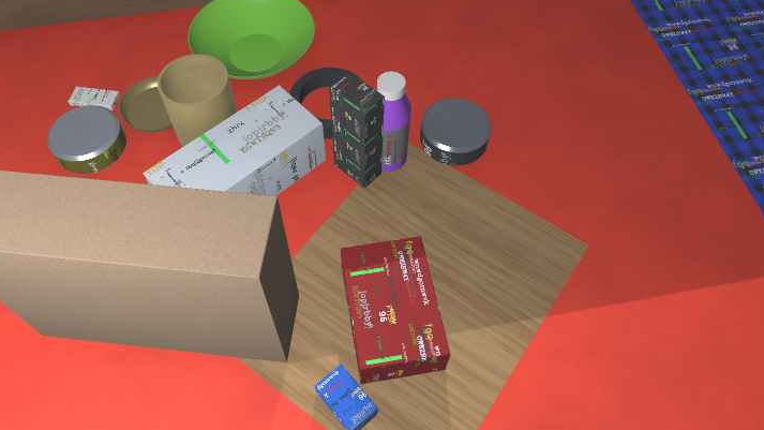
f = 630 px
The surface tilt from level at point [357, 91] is 0°.
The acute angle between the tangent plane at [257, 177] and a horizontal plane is 90°.
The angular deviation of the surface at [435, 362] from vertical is 0°.
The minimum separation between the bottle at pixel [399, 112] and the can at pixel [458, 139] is 0.8 inches.
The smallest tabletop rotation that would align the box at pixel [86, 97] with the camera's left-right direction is 8°.
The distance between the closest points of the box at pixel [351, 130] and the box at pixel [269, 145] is 0.5 inches.
